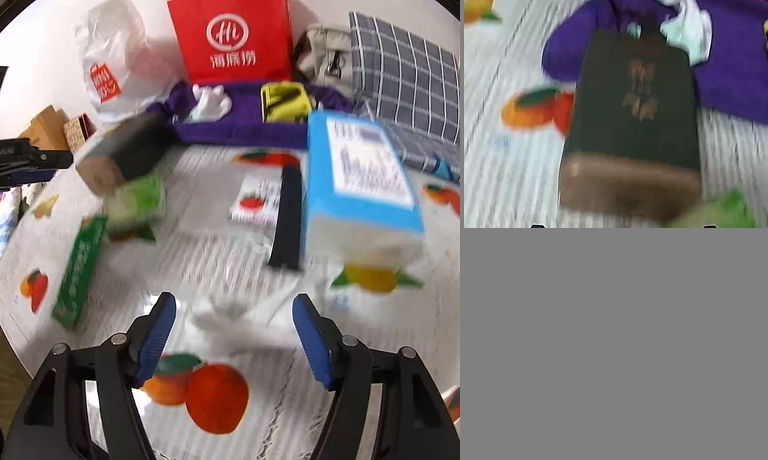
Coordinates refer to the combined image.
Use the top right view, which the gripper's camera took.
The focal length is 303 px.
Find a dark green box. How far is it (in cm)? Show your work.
Position in the image: (634, 118)
Edges: (572, 109), (697, 126)
Size in the image = √((697 − 572)² + (126 − 109)²) = 126 px
Physical size ≈ 7.5 cm
Depth = focal length × physical size ÷ size in the image = 303 × 7.5 ÷ 126 = 18.0 cm
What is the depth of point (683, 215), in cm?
19.0
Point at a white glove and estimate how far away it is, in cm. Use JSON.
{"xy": [686, 14], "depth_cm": 29.4}
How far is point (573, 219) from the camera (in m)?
0.199
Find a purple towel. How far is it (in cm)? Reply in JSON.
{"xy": [747, 64], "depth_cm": 32.3}
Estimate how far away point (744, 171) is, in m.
0.249
